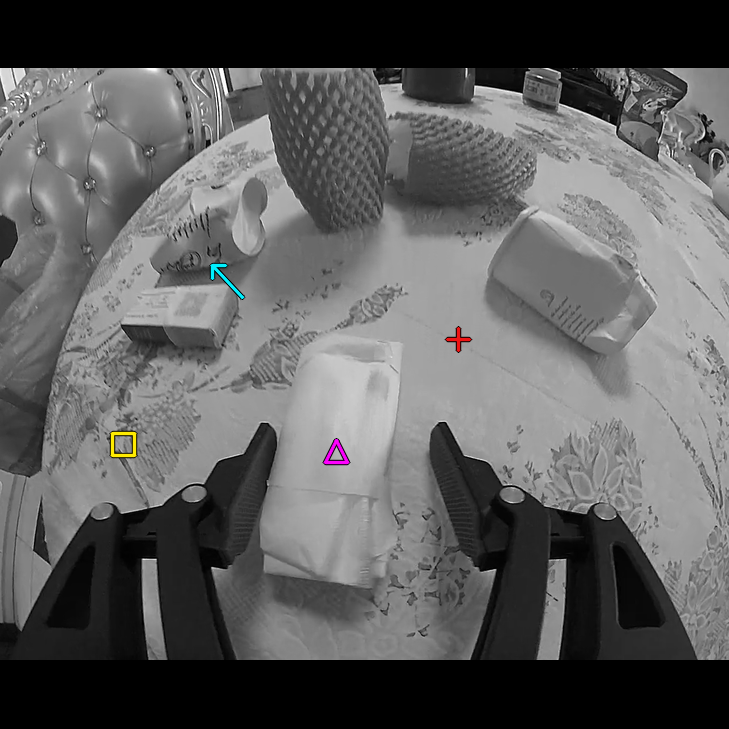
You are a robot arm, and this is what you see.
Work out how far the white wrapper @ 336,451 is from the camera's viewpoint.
104 millimeters
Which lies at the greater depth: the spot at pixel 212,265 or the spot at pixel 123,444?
the spot at pixel 212,265
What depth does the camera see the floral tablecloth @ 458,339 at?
159 millimeters
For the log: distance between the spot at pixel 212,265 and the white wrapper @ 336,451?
152 millimeters
